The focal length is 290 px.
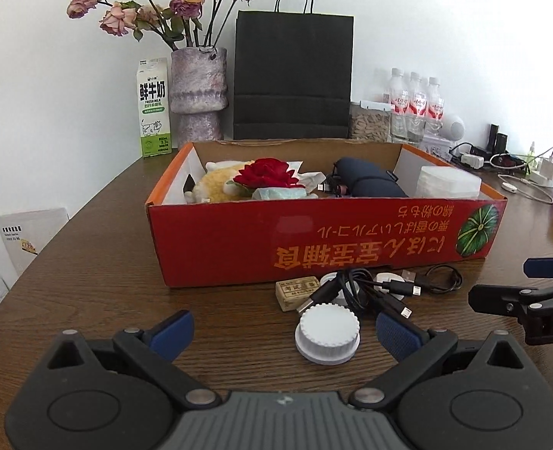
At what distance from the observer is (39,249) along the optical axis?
78.1cm

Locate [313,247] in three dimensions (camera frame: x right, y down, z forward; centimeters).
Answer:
(2.7, 1.6, 20.7)

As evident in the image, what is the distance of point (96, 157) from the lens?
0.684m

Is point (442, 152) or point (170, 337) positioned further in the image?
point (442, 152)

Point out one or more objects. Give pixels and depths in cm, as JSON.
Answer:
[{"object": "red cardboard box", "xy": [326, 238], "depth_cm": 20.5}, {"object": "dark pouch", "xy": [365, 177], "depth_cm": 31.5}, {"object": "tan block", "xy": [297, 291], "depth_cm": 19.5}, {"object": "white ribbed cap", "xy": [326, 340], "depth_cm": 15.2}, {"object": "black paper bag", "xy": [293, 76], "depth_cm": 55.3}, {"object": "milk carton", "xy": [155, 109], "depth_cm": 56.8}]

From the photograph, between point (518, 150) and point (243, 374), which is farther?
point (518, 150)

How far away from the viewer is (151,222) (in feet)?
0.592

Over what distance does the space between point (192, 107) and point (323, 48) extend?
302 millimetres

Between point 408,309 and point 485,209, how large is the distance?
0.429 feet

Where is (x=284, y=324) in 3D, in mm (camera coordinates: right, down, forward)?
(5, 66, 184)

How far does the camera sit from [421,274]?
0.228m

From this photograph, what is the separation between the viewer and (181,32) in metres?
0.483

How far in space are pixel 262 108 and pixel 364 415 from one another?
60.4 cm

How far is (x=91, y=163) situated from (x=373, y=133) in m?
0.760

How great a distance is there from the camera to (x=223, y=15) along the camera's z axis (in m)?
0.544

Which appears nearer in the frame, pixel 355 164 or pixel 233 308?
pixel 233 308

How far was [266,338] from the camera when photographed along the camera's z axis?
173 millimetres

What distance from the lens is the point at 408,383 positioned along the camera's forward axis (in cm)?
5.9
